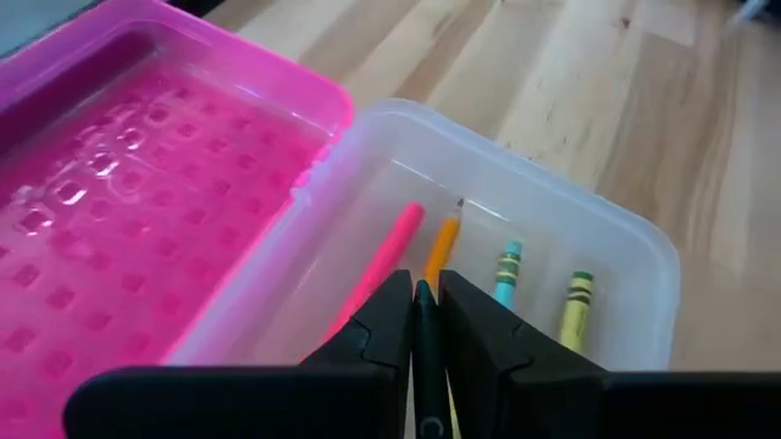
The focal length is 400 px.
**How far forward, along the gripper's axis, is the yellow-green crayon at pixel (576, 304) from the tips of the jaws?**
4.6 centimetres.

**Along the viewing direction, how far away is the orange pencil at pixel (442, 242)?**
16.7 centimetres.

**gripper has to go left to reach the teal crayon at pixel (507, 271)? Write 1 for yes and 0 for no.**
0

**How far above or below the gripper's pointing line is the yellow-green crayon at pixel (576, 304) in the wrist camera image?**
Down 3.2 centimetres.

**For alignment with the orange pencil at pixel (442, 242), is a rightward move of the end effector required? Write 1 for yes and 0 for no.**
1

